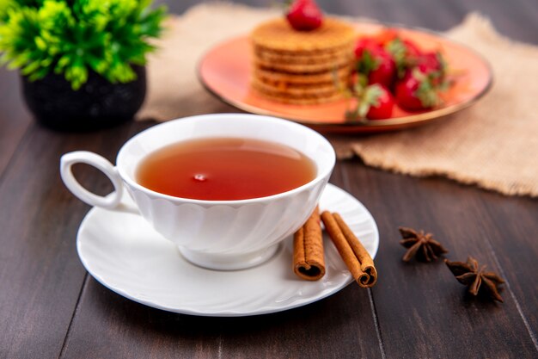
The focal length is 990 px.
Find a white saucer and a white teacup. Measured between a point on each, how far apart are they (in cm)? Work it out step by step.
White saucer: at (203, 287), depth ≈ 47.7 cm
White teacup: at (212, 219), depth ≈ 46.2 cm
Offset across the image ≈ 3.4 cm
Depth offset = 47.7 − 46.2 = 1.5 cm
Total distance = √(offset across the image² + depth offset²) = √(3.4² + 1.5²) = 3.7 cm
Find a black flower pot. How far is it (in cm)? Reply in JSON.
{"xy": [83, 102], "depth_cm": 66.3}
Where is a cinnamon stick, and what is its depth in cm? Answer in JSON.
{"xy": [351, 250], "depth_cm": 48.8}
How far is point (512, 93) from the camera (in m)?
0.750
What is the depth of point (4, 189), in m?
0.596
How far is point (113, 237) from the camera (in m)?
0.511
